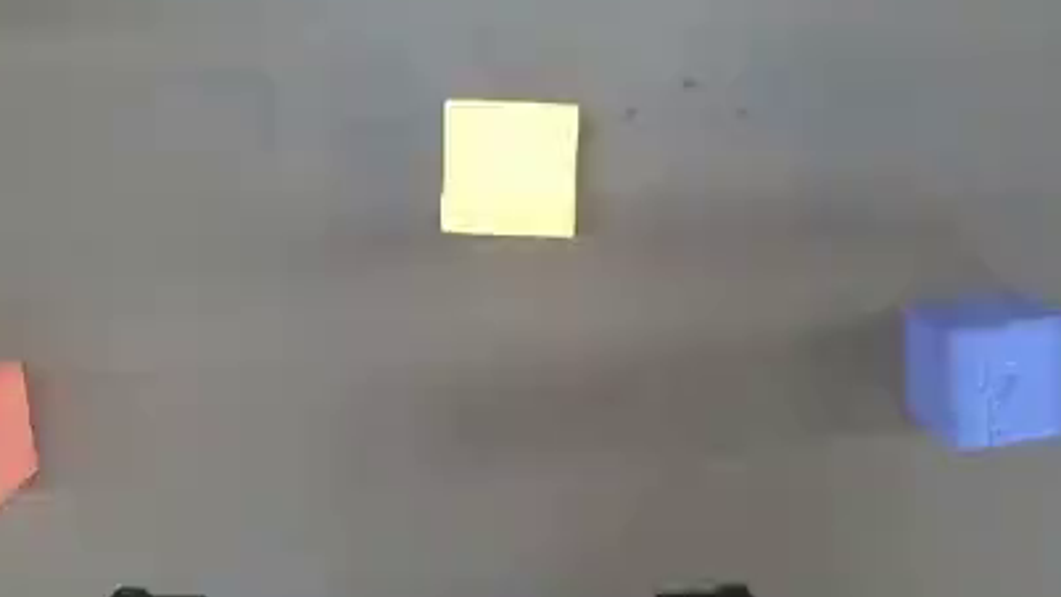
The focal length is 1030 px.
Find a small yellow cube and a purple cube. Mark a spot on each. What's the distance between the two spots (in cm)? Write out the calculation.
Small yellow cube: pixel (508, 186), depth ≈ 46.6 cm
Purple cube: pixel (988, 357), depth ≈ 47.1 cm
Gap in the image plane ≈ 23.6 cm
Depth gap = 47.1 - 46.6 = 0.5 cm
Straight-line distance = √(gap in the image plane² + depth gap²) = √(23.6² + 0.5²) = 23.6 cm
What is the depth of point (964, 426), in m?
0.480
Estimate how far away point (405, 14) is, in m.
0.512
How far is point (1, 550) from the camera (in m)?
0.572
